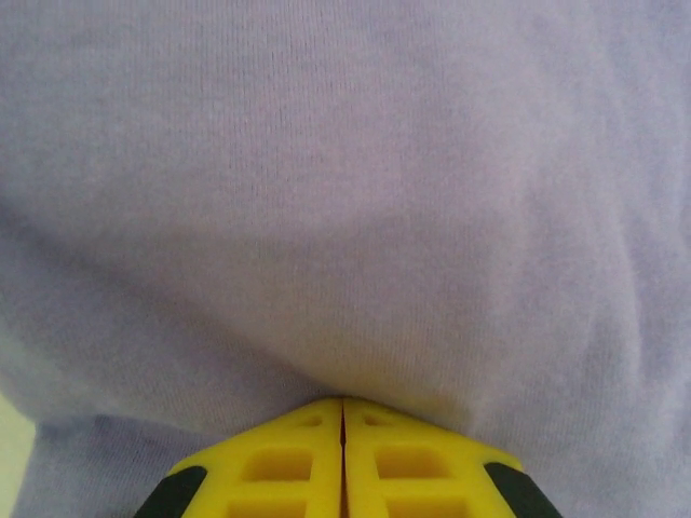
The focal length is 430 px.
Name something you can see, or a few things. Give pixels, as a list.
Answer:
- purple cloth (346, 194)

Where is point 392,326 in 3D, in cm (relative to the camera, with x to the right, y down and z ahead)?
(0.9, 1.1, 7.4)

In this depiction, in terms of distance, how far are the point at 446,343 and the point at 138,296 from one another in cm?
5.5

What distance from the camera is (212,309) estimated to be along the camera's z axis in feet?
0.248

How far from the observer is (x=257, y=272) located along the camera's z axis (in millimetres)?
71

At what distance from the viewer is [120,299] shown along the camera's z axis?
0.075 m

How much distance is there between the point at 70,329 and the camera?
0.074 metres

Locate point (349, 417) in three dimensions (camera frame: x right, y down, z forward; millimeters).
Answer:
(2, 29, 79)

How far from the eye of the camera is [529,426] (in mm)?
80

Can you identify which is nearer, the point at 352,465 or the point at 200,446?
the point at 352,465

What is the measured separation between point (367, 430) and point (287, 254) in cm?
3.4

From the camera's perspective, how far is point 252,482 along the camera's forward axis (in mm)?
60

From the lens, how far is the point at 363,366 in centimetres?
7.6

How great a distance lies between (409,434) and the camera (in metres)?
0.073

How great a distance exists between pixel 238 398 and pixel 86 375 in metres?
0.027

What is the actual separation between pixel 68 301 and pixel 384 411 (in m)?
0.061
